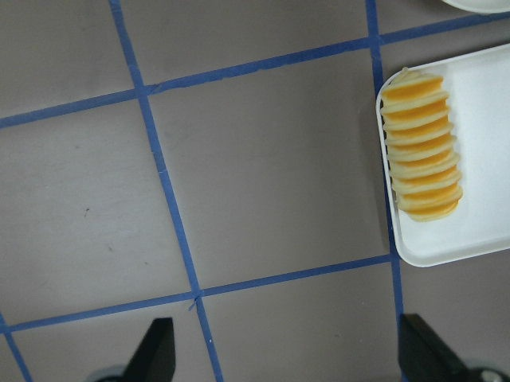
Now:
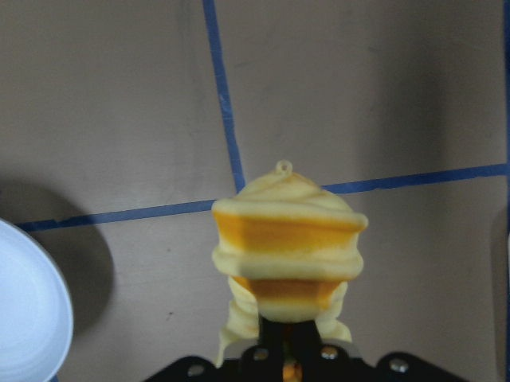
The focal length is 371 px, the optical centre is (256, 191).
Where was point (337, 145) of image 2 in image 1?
[220, 30]
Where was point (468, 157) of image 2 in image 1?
[336, 33]
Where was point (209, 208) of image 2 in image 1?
[110, 102]
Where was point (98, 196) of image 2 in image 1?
[2, 99]
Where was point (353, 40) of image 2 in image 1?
out of view
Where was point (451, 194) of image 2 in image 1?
[325, 69]
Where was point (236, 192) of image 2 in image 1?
[133, 84]
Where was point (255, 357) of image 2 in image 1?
on the gripper
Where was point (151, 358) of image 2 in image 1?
[76, 256]
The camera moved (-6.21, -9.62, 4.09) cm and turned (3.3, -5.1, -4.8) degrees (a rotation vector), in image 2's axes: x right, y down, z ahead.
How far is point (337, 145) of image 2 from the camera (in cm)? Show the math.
Same point in image 1: (220, 30)
Lens distortion: small
With the camera's turn undone = (220, 30) rotated by (-3.3, 5.1, 4.8) degrees = (266, 54)
Parallax in y = 54 − 145 = -91 px
Pixels from centre = 54 − 191 = -137 px
Depth = (focal length × move down − pixels from centre × move ahead) / parallax = (371 × (-9.62) − (-137) × 4.09) / (-91) = (-3569.02 − (-560.33)) / (-91) = -3008.69 / (-91) = 33.1 cm
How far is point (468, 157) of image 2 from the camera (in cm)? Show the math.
Same point in image 1: (336, 33)
Lens distortion: small
With the camera's turn undone = (336, 33) rotated by (-3.3, 5.1, 4.8) degrees = (381, 63)
Parallax in y = 63 − 157 = -94 px
Pixels from centre = 63 − 191 = -128 px
Depth = (focal length × move down − pixels from centre × move ahead) / parallax = (371 × (-9.62) − (-128) × 4.09) / (-94) = (-3569.02 − (-523.52)) / (-94) = -3045.5 / (-94) = 32.4 cm
